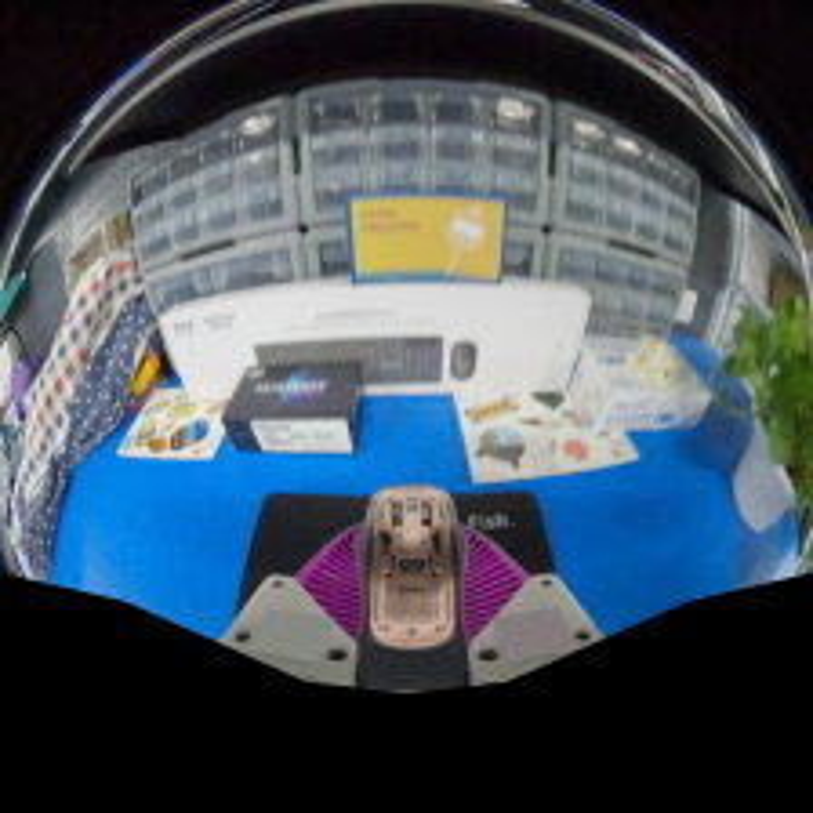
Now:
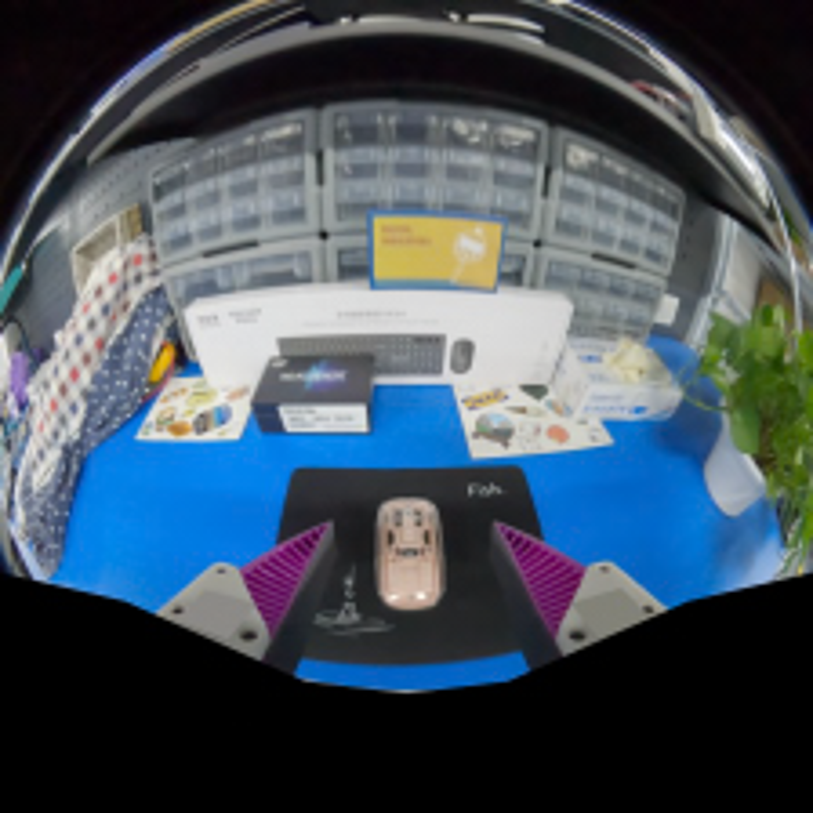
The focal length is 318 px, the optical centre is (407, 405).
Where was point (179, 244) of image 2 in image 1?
[158, 249]
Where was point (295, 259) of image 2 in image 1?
[274, 257]
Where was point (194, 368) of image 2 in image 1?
[177, 379]
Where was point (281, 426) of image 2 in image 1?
[256, 444]
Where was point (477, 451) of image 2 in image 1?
[481, 474]
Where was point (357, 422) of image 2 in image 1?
[339, 440]
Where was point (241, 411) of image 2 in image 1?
[218, 427]
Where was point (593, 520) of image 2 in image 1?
[616, 553]
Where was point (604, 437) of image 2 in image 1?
[629, 451]
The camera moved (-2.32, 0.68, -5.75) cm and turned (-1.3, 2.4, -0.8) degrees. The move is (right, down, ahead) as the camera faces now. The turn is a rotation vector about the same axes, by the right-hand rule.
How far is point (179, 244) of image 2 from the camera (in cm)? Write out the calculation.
Same point in image 1: (158, 249)
Lens distortion: too large to triangulate
Depth ≈ 34.3 cm
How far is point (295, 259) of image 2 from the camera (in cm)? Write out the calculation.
Same point in image 1: (274, 257)
Lens distortion: too large to triangulate
Depth ≈ 38.5 cm
